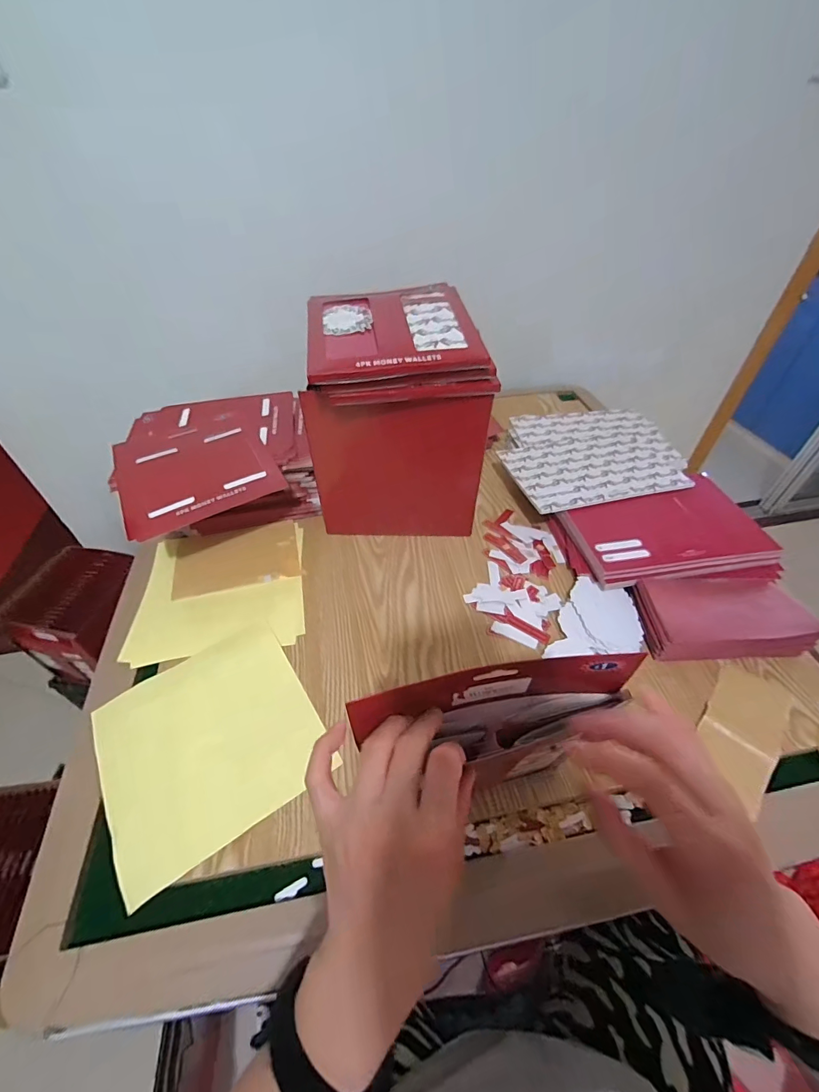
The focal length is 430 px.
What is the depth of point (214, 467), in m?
0.622
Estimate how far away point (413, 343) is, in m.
0.479
